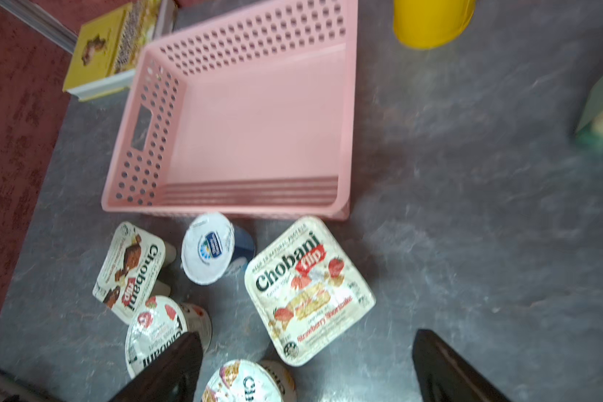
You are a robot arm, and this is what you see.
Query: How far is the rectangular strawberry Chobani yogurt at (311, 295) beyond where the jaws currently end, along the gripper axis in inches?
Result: ~4.8 inches
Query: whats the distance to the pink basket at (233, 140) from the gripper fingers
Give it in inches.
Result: ~13.3 inches
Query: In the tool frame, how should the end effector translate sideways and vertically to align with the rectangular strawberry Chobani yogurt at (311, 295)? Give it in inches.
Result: 0.3 inches right, 3.8 inches down
